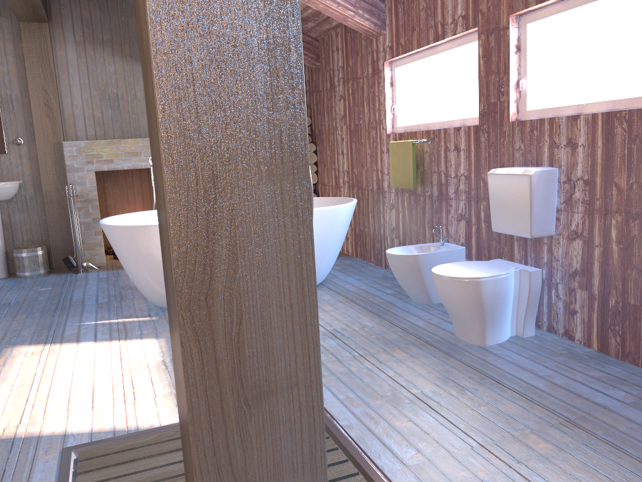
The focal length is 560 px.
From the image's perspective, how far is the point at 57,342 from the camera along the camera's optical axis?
11.2ft

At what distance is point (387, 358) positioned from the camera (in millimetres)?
2844

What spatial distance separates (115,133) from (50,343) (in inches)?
123

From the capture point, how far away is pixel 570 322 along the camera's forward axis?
2.93 m

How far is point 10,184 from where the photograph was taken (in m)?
5.30

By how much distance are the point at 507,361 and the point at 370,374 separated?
2.23 ft

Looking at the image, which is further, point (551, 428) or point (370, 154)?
point (370, 154)

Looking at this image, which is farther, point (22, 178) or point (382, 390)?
point (22, 178)

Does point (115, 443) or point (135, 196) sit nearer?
point (115, 443)

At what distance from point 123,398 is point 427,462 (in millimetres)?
1436

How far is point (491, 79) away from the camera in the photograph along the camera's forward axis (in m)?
3.31

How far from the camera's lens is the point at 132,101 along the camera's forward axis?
19.5 ft

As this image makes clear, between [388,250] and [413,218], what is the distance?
2.22 feet

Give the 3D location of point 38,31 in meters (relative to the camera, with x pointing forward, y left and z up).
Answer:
(5.47, 2.78, 2.06)

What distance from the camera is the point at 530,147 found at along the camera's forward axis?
3.06 meters

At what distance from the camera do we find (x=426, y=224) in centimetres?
419

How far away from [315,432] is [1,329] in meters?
3.44

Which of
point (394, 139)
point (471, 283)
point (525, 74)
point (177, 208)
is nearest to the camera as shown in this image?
point (177, 208)

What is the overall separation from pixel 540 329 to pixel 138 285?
2.66 metres

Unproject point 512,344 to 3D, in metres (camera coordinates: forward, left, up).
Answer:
(2.94, -1.01, -0.54)

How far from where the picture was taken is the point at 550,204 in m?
2.91

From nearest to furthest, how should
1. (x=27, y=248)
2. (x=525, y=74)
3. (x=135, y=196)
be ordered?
(x=525, y=74) → (x=27, y=248) → (x=135, y=196)

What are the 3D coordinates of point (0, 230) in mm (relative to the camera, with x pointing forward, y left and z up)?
(5457, 3148, 102)
